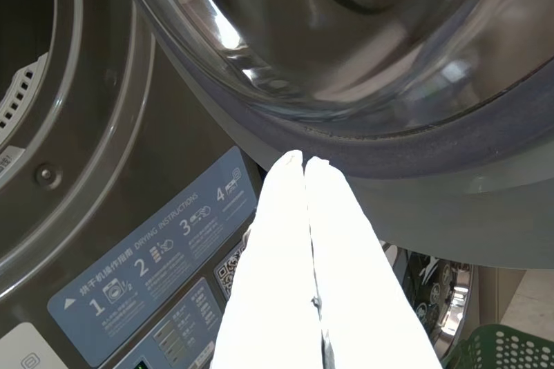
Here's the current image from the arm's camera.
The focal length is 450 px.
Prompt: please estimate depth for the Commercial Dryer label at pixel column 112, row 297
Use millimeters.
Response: 457 millimeters.

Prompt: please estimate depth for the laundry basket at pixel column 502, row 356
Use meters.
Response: That's 1.305 meters.

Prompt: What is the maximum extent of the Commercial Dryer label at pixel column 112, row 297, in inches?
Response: 11.2 inches.

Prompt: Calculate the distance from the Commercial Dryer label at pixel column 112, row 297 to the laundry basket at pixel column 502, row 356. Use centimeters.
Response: Approximately 125.9 centimeters.

